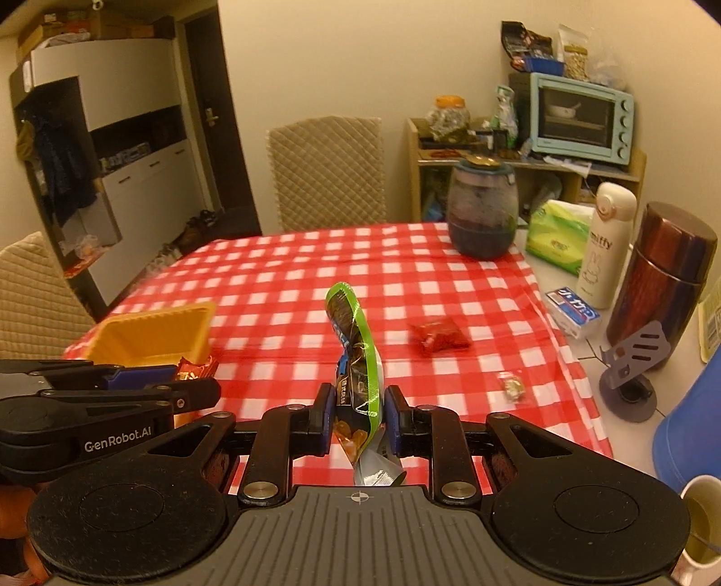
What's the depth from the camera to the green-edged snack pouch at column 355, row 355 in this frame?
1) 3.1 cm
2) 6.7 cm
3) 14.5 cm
3) 14.5 cm
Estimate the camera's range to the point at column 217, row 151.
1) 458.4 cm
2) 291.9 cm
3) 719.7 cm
2) 291.9 cm
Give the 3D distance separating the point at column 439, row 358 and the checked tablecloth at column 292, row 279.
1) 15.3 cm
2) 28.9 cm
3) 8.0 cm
2) 28.9 cm
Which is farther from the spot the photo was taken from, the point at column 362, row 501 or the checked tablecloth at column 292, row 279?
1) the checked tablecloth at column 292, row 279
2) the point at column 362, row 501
1) the checked tablecloth at column 292, row 279
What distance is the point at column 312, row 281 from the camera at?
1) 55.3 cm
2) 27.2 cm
1) 55.3 cm
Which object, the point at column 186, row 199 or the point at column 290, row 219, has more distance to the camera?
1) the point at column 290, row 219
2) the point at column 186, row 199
2) the point at column 186, row 199
